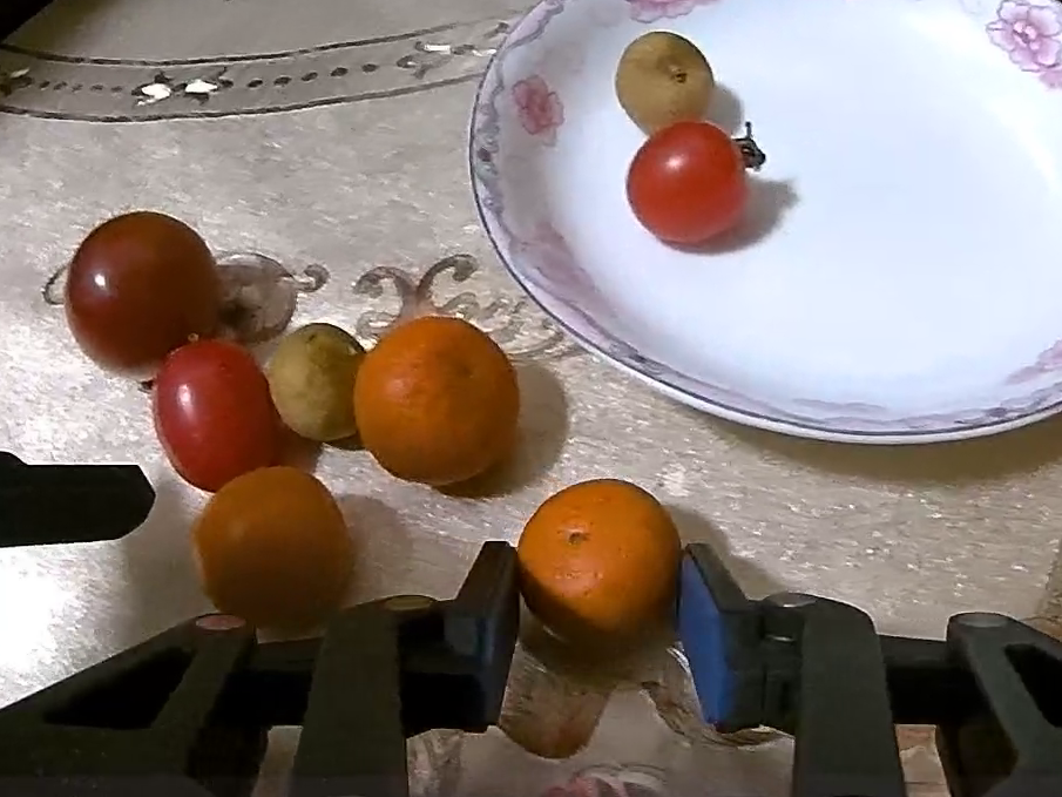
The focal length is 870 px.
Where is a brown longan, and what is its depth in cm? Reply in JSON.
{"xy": [665, 76], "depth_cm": 21.5}
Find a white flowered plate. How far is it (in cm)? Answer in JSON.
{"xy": [1012, 256], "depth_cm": 20.0}
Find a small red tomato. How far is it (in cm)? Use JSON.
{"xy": [689, 182], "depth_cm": 19.6}
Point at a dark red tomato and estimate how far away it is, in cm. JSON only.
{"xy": [143, 288], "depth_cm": 18.0}
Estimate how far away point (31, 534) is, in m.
0.135
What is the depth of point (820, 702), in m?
0.077
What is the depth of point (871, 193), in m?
0.217
